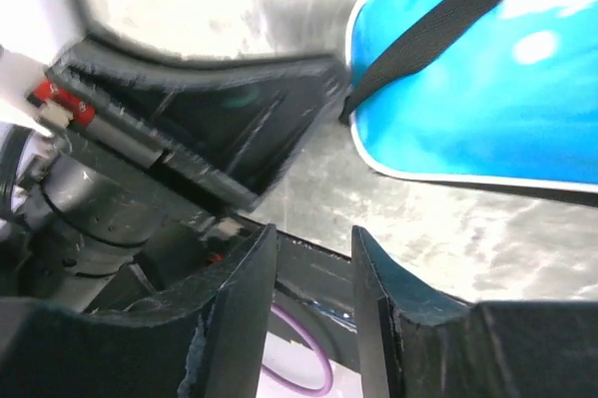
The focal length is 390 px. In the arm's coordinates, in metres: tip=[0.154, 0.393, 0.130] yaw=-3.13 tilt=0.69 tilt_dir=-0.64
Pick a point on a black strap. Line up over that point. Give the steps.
Black strap: pixel (449, 20)
Where the gripper would land: (396, 166)
Offset right in the picture ≈ 0.017 m
Offset up in the picture ≈ 0.071 m
Picture right, in the arm's axes = (cos(yaw), sin(yaw)) = (cos(-3.13), sin(-3.13)) = (-1.000, -0.012)
Picture up, in the arm's axes = (-sin(yaw), cos(yaw)) = (0.012, -1.000)
Move = offset right · picture right + offset up · picture up = 0.017 · (-1.000, -0.012) + 0.071 · (0.012, -1.000) = (-0.016, -0.071) m
New position = tip + move = (0.154, 0.393) + (-0.016, -0.071) = (0.138, 0.322) m
Length of the move = √((-0.016)² + (-0.071)²) = 0.073 m
Lined up before moving (within 0.02 m)? 0.073 ≥ 0.02, so no
